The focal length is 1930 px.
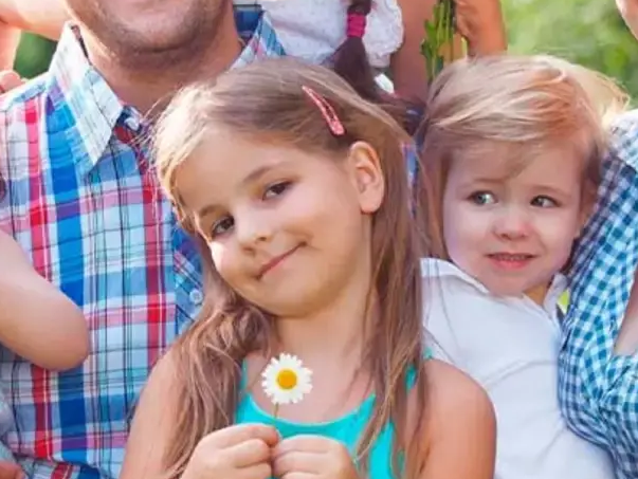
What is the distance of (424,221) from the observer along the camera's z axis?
3.66 m

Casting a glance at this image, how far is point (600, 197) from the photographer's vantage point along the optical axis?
3709 mm

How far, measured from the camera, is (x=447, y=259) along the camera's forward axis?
3.69 m

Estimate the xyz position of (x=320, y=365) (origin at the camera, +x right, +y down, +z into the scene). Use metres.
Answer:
(0.00, 0.21, 3.28)

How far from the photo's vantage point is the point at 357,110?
332 centimetres

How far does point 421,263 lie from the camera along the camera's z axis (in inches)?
138

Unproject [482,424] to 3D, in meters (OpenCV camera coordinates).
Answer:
(0.27, 0.31, 3.21)

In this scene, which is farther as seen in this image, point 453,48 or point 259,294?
point 453,48

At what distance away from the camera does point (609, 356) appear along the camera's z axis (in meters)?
3.45

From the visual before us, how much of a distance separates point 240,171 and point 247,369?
363 mm

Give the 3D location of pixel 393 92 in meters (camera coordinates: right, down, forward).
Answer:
(0.16, -0.32, 4.23)

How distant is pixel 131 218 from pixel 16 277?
1.12 feet

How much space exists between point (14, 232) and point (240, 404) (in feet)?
2.48

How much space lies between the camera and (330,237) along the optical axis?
3.19 meters

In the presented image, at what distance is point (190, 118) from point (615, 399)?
892 millimetres

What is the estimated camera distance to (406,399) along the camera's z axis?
3201mm

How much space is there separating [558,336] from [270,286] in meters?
0.72

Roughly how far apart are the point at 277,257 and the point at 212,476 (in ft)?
1.37

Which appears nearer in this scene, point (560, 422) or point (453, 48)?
point (560, 422)

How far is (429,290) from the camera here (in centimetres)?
359

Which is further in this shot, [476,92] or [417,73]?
[417,73]
